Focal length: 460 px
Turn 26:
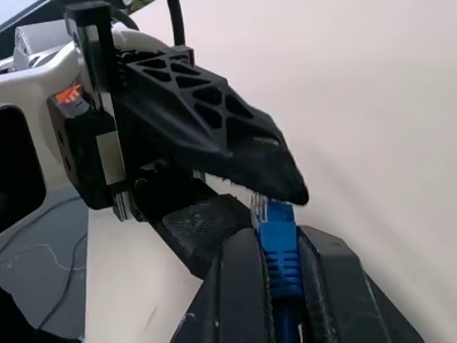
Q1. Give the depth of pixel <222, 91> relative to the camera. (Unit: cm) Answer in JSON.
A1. {"value_cm": 12.8}

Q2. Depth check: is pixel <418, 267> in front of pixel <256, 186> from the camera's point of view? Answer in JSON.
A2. {"value": false}

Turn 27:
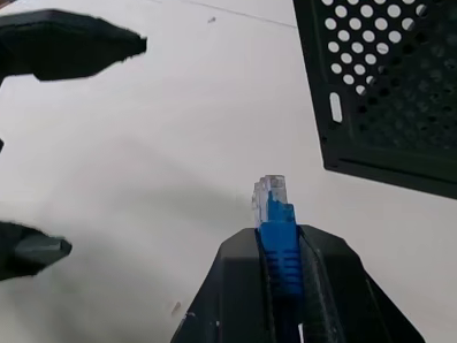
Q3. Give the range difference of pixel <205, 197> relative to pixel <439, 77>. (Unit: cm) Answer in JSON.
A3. {"value_cm": 7.5}

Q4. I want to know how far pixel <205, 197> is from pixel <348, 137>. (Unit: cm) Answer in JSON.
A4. {"value_cm": 8.4}

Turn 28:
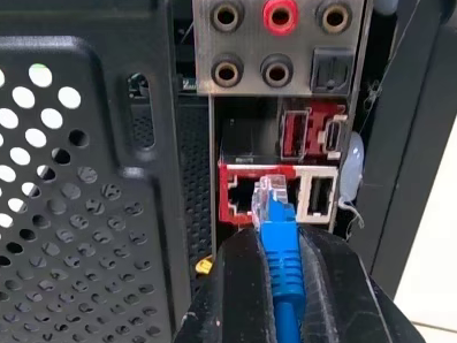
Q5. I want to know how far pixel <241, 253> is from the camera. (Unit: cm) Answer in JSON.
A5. {"value_cm": 7.7}

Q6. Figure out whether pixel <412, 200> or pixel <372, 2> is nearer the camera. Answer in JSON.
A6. {"value": "pixel <372, 2>"}

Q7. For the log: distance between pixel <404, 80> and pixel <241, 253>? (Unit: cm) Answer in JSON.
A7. {"value_cm": 6.3}

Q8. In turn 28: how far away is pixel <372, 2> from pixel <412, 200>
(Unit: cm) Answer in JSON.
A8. {"value_cm": 5.7}

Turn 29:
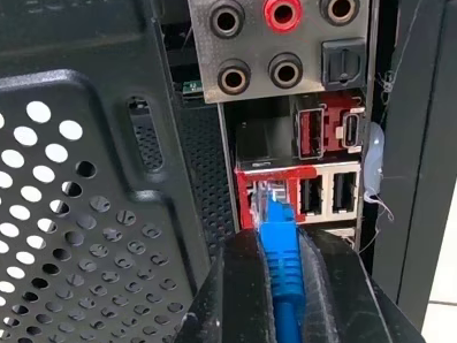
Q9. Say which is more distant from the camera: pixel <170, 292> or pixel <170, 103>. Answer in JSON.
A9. {"value": "pixel <170, 292>"}

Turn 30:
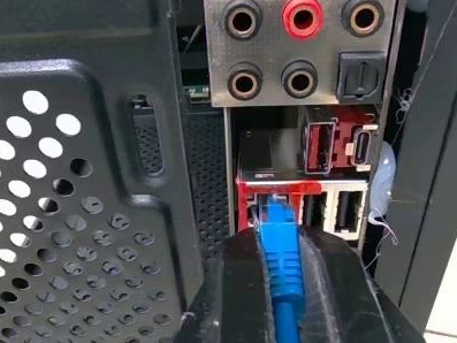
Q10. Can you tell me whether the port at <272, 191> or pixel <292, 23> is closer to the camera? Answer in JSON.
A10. {"value": "pixel <292, 23>"}

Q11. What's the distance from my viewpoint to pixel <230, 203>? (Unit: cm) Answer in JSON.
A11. {"value_cm": 11.9}

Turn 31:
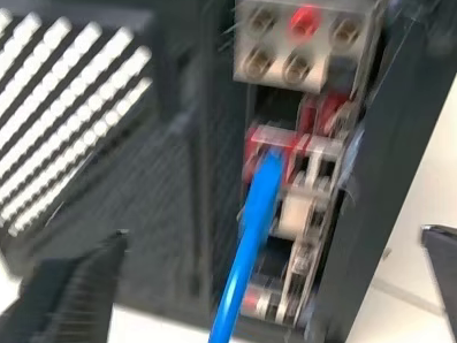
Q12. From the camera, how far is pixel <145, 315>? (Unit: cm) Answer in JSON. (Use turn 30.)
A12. {"value_cm": 13.2}

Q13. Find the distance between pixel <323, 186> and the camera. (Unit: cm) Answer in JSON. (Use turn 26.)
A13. {"value_cm": 24.2}

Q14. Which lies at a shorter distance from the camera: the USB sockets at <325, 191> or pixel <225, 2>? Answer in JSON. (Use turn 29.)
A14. {"value": "pixel <225, 2>"}

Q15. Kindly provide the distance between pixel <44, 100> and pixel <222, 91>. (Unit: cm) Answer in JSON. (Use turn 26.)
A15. {"value_cm": 7.5}

